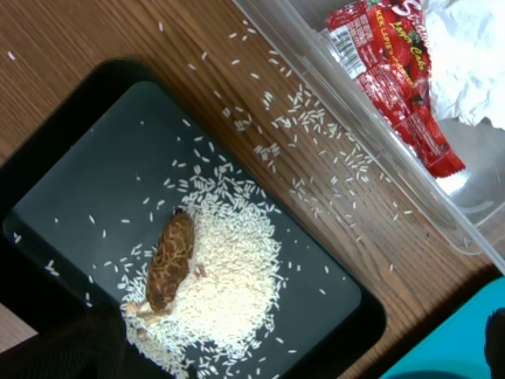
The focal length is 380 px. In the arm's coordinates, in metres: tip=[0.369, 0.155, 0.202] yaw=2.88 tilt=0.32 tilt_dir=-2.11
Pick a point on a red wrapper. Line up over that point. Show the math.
Red wrapper: at (378, 29)
Going straight down, the gripper lands at: (282, 192)
Gap right in the image ≈ 0.060 m
Gap up in the image ≈ 0.113 m
Image right, in the arm's axes = (cos(yaw), sin(yaw)) = (cos(2.88), sin(2.88)) = (-0.966, 0.259)
Image up, in the arm's axes = (-sin(yaw), cos(yaw)) = (-0.259, -0.966)
Move = gap right · image right + gap up · image up = 0.060 · (-0.966, 0.259) + 0.113 · (-0.259, -0.966) = (-0.087, -0.094) m
Goal = tip + move = (0.369, 0.155) + (-0.087, -0.094) = (0.282, 0.061) m
Distance to move = √((-0.087)² + (-0.094)²) = 0.128 m
Lined up to begin with (within 0.02 m)? 0.128 ≥ 0.02, so no
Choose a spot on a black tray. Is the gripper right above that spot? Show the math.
Black tray: at (45, 187)
Going straight down, the gripper lands at: (282, 192)
Gap right in the image ≈ -0.178 m
Gap up in the image ≈ 0.004 m
Image right, in the arm's axes = (cos(yaw), sin(yaw)) = (cos(2.88), sin(2.88)) = (-0.966, 0.259)
Image up, in the arm's axes = (-sin(yaw), cos(yaw)) = (-0.259, -0.966)
Move = gap right · image right + gap up · image up = -0.178 · (-0.966, 0.259) + 0.004 · (-0.259, -0.966) = (0.171, -0.050) m
Goal = tip + move = (0.369, 0.155) + (0.171, -0.050) = (0.540, 0.105) m
Distance to move = √(0.171² + (-0.050)²) = 0.178 m
Lined up (within 0.02 m)? 0.178 ≥ 0.02, so no
